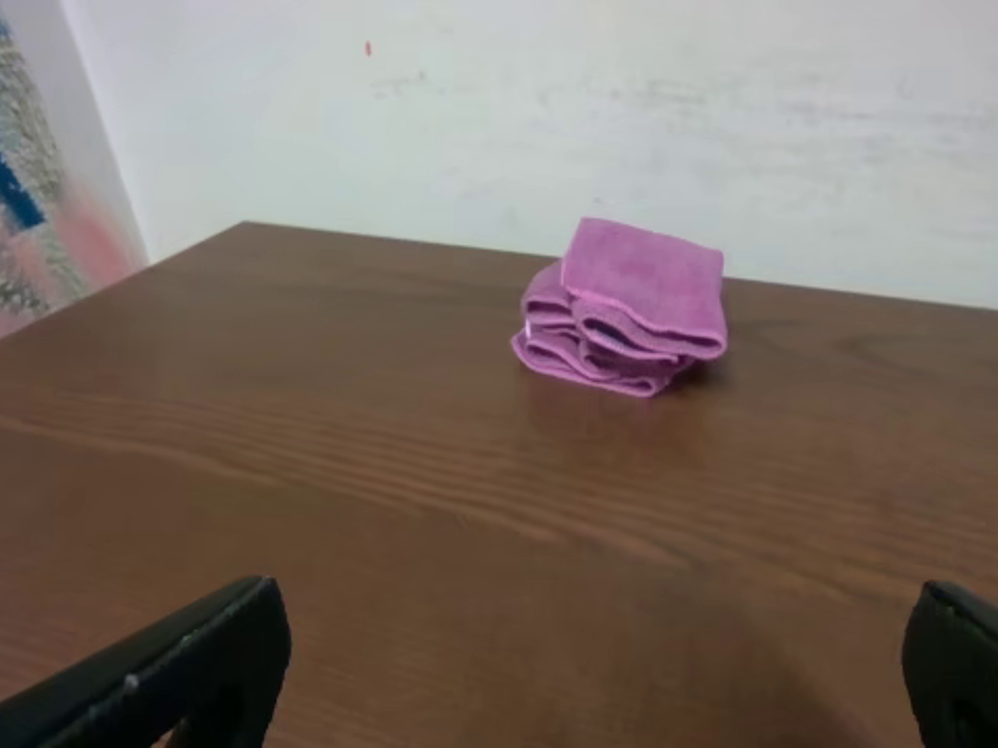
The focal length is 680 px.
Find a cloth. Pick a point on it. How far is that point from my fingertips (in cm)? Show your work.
Where the fingertips would meet: pixel (584, 615), depth ≈ 9.5 cm
Cloth: pixel (620, 329), depth ≈ 41.1 cm
Ahead = object depth - fingertip depth = 41.1 - 9.5 = 31.6 cm
Right of the fingertips ≈ 1.9 cm
Down from the fingertips ≈ -6.2 cm
Total distance = sqrt(ahead^2 + right^2 + down^2) = sqrt(31.6^2 + 1.9^2 + (-6.2)^2) = 32.3 cm
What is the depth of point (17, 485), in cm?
36.7
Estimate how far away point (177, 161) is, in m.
0.75
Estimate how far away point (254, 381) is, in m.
0.46
